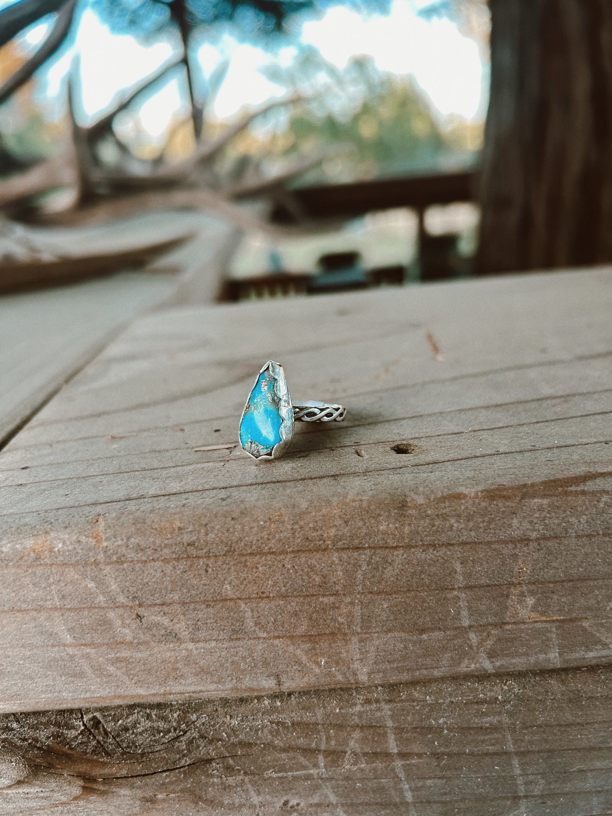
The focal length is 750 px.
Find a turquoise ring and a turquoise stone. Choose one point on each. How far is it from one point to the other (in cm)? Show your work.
Turquoise ring: at (278, 414), depth ~ 18.0 cm
Turquoise stone: at (261, 418), depth ~ 18.1 cm
Gap in the image plane ~ 0.4 cm
Depth gap = 18.1 - 18.0 = 0.1 cm
Total distance = sqrt(gap in the image plane**2 + depth gap**2) = sqrt(0.4**2 + 0.1**2) = 0.4 cm
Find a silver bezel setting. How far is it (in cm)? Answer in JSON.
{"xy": [281, 410], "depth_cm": 18.1}
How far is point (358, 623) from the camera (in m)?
0.167
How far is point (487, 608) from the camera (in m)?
0.166
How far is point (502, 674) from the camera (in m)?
0.170
